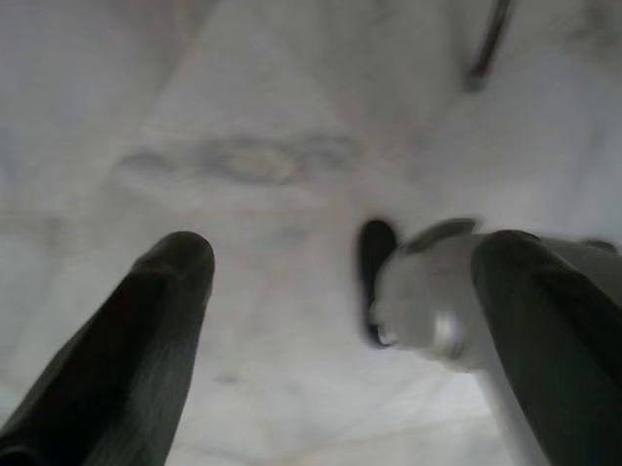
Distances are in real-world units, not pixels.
[request] Point (311,169) is how far from point (259,290)?
[reply] roughly 198 millimeters
[request] distance camera point (349,408)
[reply] roughly 612 millimeters
[request] For my depth test, please say which of point (259,290) and point (580,293) is the farther object.
[reply] point (259,290)
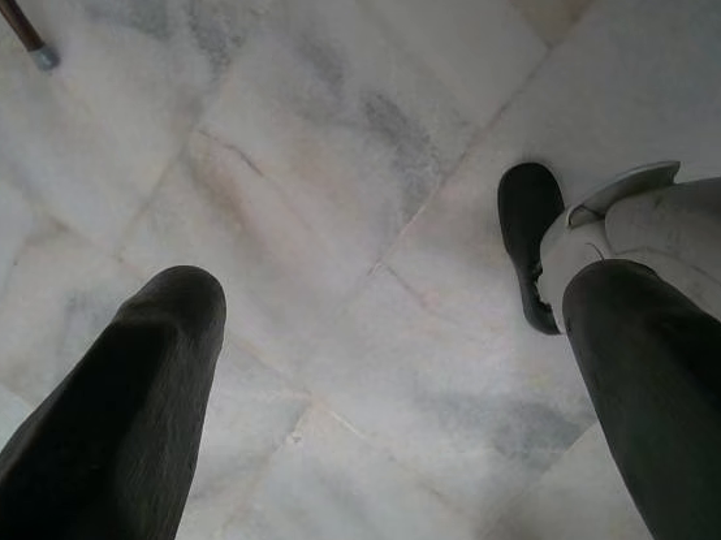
[request] Point (529,237) is how far from point (288,436)?
[reply] roughly 377 millimeters
[request] distance camera point (529,237)
[reply] roughly 539 millimeters
